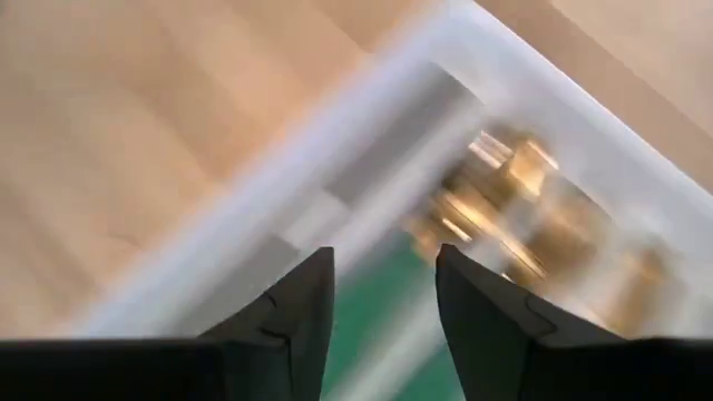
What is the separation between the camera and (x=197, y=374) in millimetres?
36

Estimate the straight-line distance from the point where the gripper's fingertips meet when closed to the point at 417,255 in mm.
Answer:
102

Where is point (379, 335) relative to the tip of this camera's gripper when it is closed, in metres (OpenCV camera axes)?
(0.002, 0.054, 0.087)

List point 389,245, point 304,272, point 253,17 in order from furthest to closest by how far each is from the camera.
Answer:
1. point 253,17
2. point 389,245
3. point 304,272

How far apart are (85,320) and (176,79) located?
0.523ft

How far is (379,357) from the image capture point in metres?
0.193

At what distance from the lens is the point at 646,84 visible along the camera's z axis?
0.900 ft

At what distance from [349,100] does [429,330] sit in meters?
0.150

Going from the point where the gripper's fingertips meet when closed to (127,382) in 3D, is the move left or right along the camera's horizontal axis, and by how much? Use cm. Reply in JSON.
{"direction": "left", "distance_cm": 3.3}

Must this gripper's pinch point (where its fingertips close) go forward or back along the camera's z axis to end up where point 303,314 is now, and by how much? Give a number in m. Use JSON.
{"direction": "back", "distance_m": 0.045}

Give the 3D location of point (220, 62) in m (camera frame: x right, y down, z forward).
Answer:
(-0.094, -0.095, 0.248)

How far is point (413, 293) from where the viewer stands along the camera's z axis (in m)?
0.201

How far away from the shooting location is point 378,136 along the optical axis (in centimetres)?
23.3

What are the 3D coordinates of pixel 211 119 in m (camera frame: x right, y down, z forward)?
(-0.097, -0.054, 0.239)

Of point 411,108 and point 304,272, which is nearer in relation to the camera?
point 304,272

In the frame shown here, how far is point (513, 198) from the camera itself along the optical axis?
219mm

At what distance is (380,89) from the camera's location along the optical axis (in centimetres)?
24.1

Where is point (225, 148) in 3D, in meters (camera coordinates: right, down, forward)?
(-0.086, -0.034, 0.236)

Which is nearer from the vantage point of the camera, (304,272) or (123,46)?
(304,272)

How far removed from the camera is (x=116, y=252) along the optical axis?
0.217 meters

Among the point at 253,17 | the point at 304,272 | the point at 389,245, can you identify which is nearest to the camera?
the point at 304,272

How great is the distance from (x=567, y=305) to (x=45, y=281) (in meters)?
0.306

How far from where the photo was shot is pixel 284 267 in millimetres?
218

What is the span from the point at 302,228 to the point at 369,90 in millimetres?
101

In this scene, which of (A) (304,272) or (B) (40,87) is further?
(B) (40,87)

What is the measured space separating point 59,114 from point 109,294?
122 millimetres

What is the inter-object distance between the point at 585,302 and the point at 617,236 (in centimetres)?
4.6
